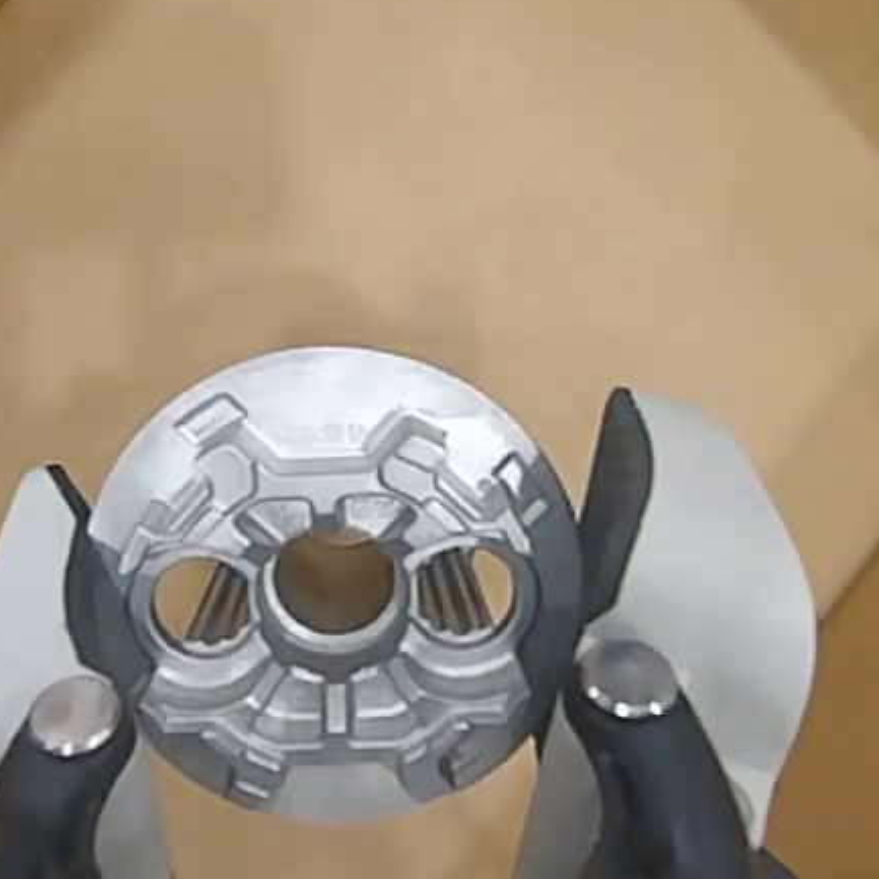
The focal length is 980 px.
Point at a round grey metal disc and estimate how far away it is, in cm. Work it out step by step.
Location: (329, 632)
Endpoints: (287, 352), (404, 804)
Size in pixels = √((404 - 287)² + (804 - 352)²) = 467 px
True size ≈ 5.4 cm
Distance from the camera = focal length · true size / size in pixels = 980 · 5.4 / 467 = 11.3 cm
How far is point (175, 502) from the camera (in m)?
0.109
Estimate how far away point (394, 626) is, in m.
0.111
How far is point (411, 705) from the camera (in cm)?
11.1
